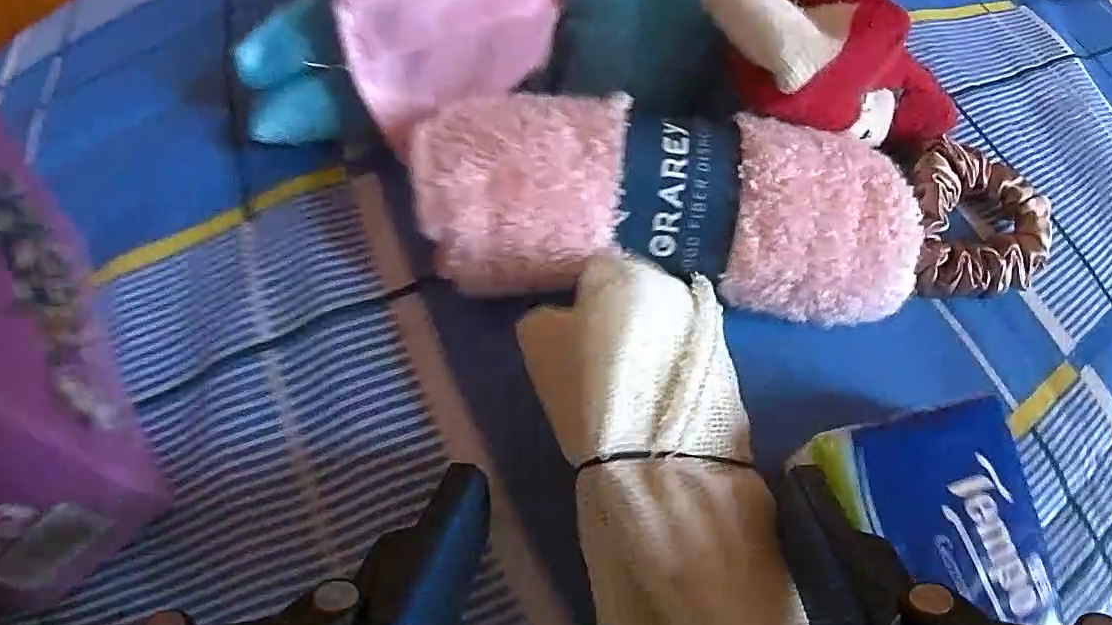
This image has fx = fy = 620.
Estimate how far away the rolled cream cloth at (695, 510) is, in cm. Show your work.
Physical size ~ 3.8 cm
Endpoints: (582, 548), (766, 487)
Size in the image = sqrt((766 - 582)**2 + (548 - 487)**2) = 194 px
Depth = focal length * physical size / size in the image = 620 * 3.8 / 194 = 12.1 cm
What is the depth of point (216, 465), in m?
0.121
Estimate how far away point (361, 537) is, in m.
0.121
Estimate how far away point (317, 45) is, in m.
0.144
